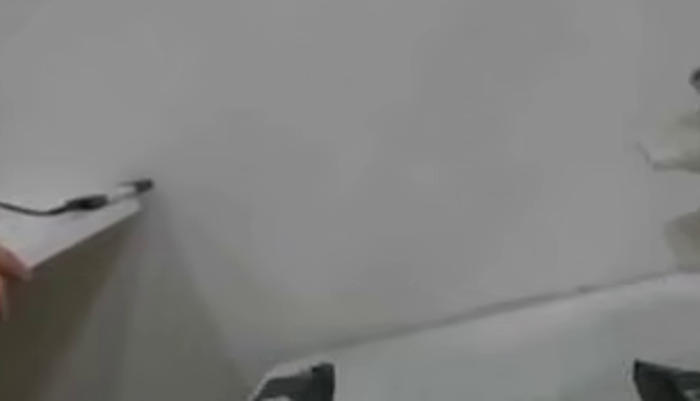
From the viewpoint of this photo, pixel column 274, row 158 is 31 in away.
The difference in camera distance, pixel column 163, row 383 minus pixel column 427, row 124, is 5 in.
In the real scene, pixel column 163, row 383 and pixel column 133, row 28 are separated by 15 in, point to point.
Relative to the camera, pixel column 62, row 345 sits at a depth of 35 in.
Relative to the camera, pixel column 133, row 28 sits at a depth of 31 in.
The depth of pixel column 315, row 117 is 30 in.
